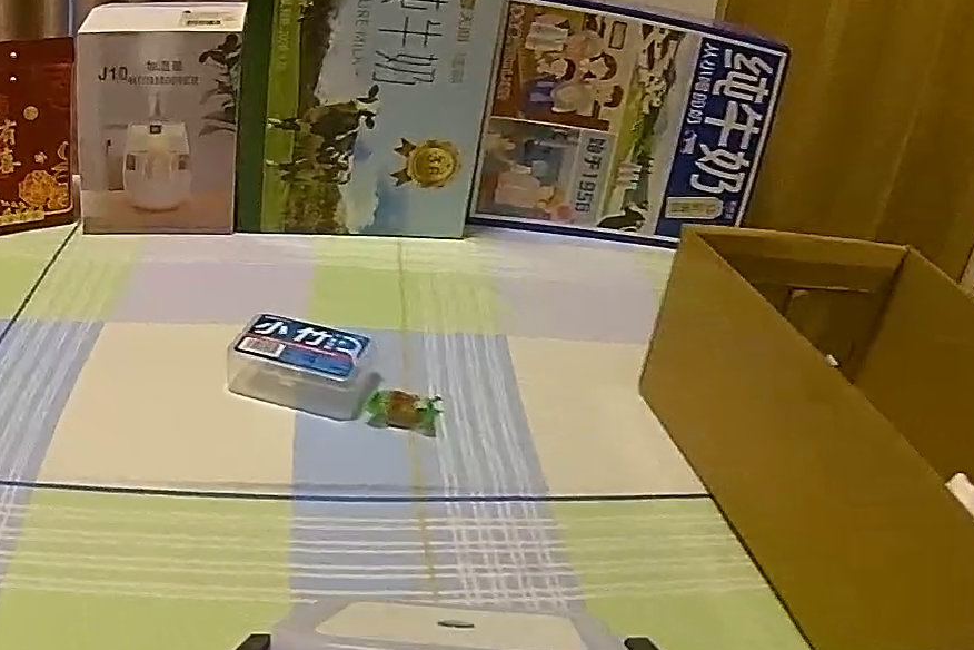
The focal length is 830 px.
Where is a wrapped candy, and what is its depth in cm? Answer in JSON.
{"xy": [405, 409], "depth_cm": 49.6}
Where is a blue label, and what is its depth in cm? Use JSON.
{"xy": [302, 364], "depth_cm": 48.5}
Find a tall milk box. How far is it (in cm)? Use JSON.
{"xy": [369, 80], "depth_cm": 61.0}
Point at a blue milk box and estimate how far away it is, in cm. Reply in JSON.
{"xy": [636, 130], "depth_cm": 70.4}
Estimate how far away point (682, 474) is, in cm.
50.4
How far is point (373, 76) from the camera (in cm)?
60.9
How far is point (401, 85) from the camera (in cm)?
61.8
